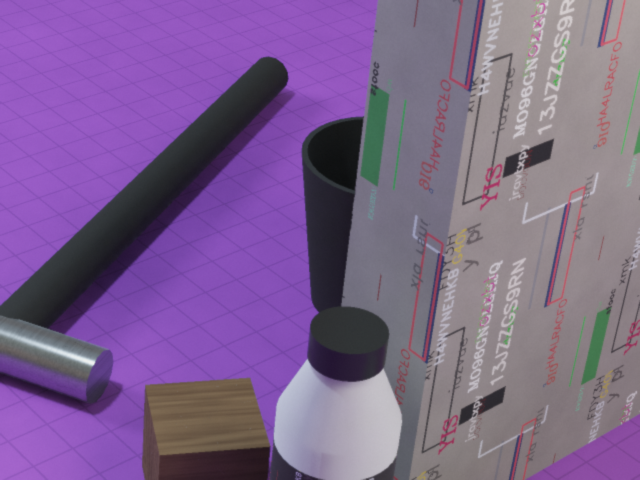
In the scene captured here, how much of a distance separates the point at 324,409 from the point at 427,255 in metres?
0.07

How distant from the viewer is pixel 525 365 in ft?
2.25

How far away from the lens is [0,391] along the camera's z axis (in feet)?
2.48

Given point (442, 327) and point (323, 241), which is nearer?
point (442, 327)

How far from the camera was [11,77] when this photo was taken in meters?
1.02

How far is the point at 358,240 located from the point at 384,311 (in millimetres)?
31

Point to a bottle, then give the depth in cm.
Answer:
(339, 404), 59.5 cm

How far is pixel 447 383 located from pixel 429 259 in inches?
2.53

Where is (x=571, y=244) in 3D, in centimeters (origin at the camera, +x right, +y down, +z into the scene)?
(10.5, 0.2, 66.2)

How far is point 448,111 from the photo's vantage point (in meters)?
0.58

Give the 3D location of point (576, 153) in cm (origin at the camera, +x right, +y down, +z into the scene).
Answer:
(10.2, -3.4, 63.1)

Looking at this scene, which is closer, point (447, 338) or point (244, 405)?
point (447, 338)

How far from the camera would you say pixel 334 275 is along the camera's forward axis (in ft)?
2.64

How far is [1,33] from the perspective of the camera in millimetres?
1068

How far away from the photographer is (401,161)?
1.987 ft

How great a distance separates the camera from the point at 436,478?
679 millimetres

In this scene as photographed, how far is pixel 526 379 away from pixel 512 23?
0.621ft

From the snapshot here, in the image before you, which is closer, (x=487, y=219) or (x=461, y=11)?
(x=461, y=11)
